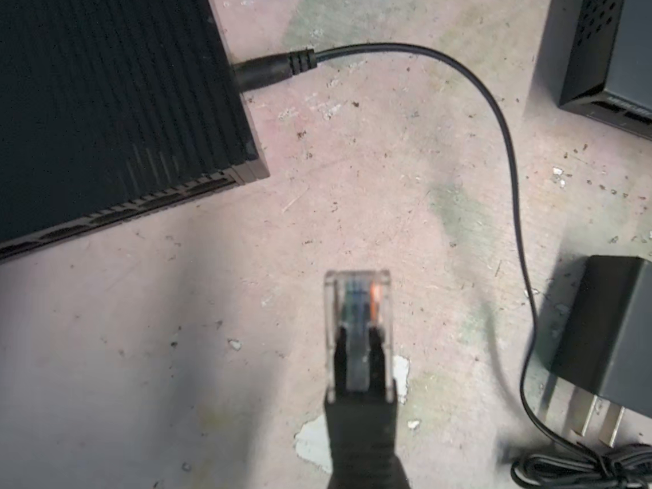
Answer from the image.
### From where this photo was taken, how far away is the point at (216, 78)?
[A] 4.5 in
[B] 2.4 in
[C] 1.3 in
A

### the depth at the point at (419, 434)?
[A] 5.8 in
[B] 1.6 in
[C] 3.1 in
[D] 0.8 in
A

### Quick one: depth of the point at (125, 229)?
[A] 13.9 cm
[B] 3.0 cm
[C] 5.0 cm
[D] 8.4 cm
A

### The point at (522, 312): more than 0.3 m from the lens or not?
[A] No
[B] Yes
A

